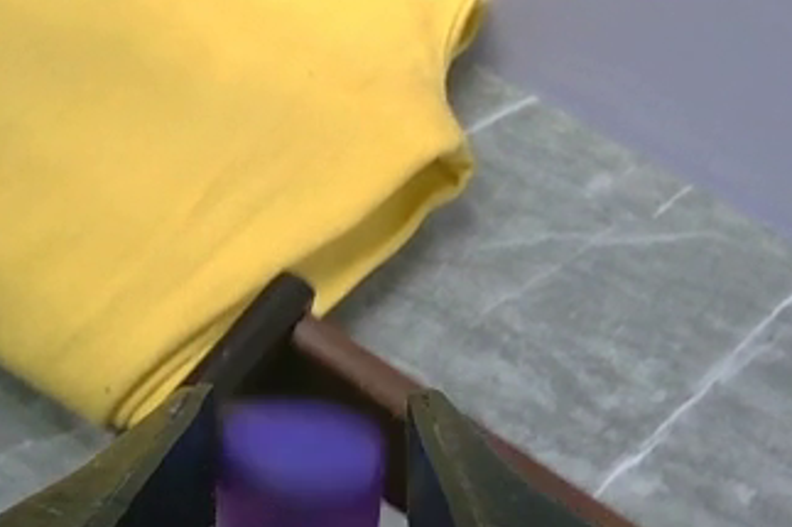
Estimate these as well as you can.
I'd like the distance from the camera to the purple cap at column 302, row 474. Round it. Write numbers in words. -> thirteen centimetres
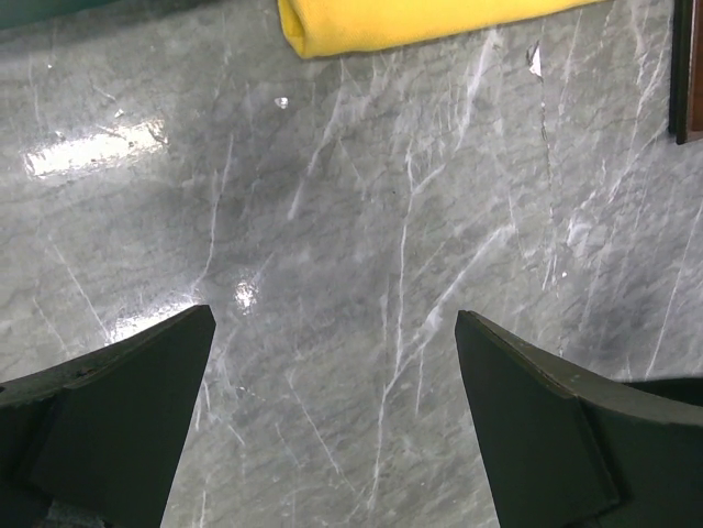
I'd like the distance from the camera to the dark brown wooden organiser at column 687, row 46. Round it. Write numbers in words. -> thirty-one centimetres
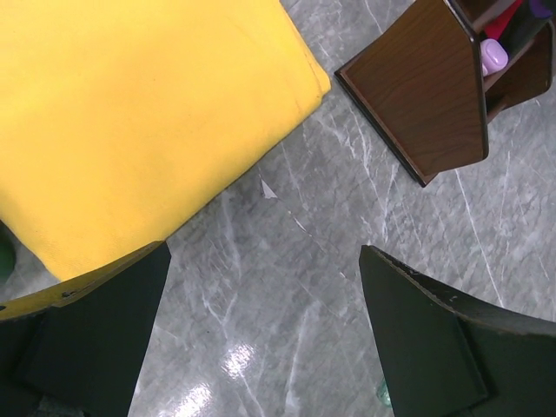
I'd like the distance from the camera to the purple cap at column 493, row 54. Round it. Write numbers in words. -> twenty-three centimetres
